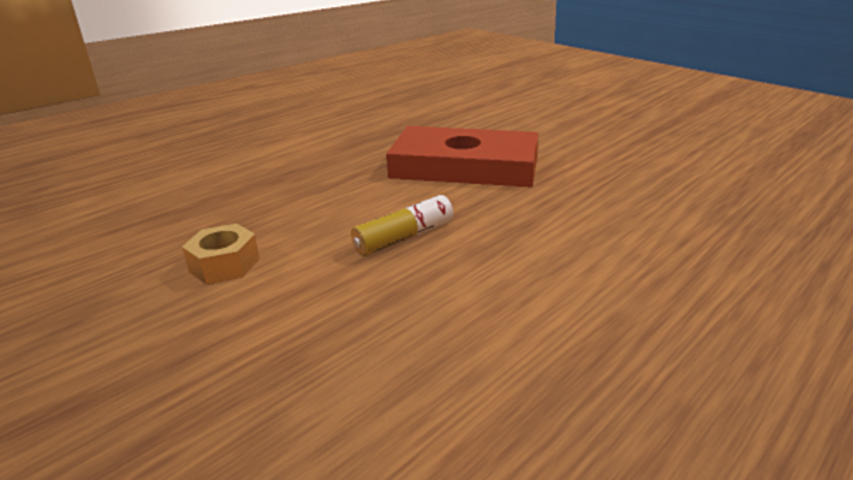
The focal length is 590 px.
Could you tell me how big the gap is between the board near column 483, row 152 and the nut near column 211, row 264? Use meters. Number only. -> 0.10
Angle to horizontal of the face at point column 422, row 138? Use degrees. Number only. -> 0
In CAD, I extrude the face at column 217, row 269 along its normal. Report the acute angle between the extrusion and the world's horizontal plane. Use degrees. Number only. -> 0
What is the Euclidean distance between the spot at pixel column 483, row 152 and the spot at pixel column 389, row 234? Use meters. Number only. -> 0.09
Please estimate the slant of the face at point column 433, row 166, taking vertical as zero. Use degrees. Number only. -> 0
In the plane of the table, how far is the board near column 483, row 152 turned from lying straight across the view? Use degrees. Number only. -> 13
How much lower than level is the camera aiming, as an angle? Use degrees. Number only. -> 31
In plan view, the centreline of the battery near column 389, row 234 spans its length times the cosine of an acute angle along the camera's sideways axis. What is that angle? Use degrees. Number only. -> 36
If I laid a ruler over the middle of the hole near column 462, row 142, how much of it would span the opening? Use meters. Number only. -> 0.02
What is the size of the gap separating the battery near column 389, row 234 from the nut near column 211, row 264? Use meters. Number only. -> 0.04
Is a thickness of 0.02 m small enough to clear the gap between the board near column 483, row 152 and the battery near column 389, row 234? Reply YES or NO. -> YES
